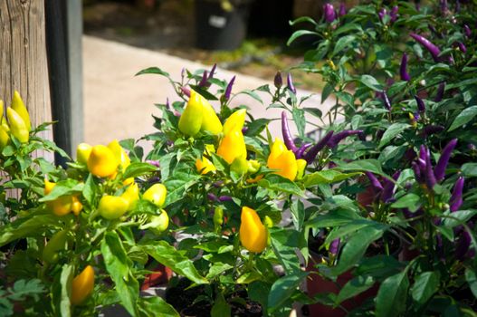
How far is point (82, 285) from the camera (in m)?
0.774
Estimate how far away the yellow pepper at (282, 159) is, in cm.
80.8
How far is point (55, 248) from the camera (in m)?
0.781
